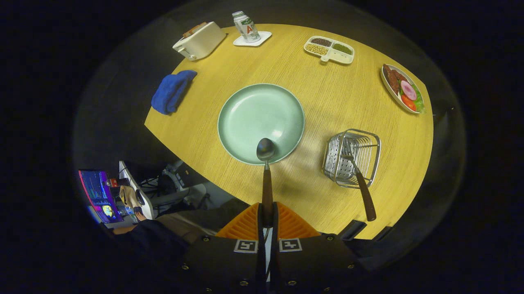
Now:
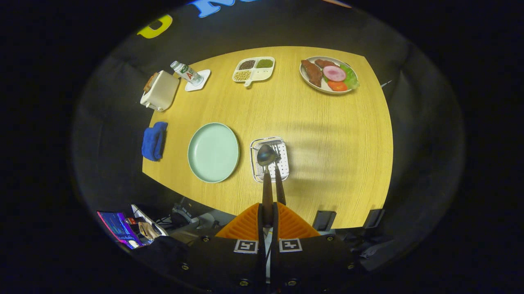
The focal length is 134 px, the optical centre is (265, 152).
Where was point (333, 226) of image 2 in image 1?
[356, 236]
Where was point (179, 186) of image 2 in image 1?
[189, 154]
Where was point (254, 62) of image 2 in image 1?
[329, 42]
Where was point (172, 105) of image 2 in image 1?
[209, 57]
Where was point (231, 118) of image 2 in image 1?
[296, 88]
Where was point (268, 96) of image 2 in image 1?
[345, 81]
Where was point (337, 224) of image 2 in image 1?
[359, 234]
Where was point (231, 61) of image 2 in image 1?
[299, 32]
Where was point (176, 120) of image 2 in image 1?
[210, 72]
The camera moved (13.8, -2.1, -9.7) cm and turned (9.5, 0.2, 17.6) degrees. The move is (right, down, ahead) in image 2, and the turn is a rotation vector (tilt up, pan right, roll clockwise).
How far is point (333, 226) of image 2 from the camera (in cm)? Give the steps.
Same point in image 1: (356, 236)
Lens distortion: too large to triangulate
Depth ≈ 30.0 cm
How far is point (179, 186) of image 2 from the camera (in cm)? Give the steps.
Same point in image 1: (189, 154)
Lens distortion: too large to triangulate
Depth ≈ 45.5 cm
